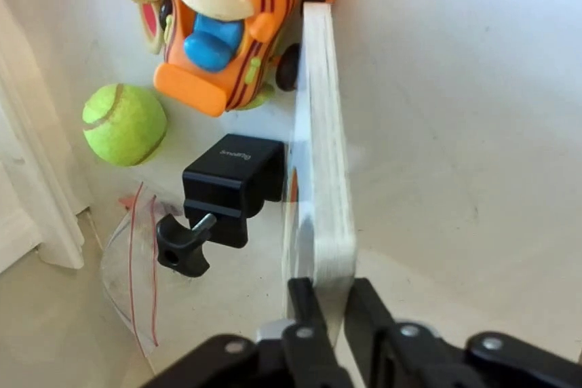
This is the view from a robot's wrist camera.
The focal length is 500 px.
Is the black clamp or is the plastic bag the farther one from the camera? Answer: The plastic bag.
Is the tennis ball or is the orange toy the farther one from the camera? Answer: The tennis ball.
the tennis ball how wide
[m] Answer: 0.064 meters.
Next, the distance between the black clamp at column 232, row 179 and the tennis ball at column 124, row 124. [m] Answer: 0.103 meters.
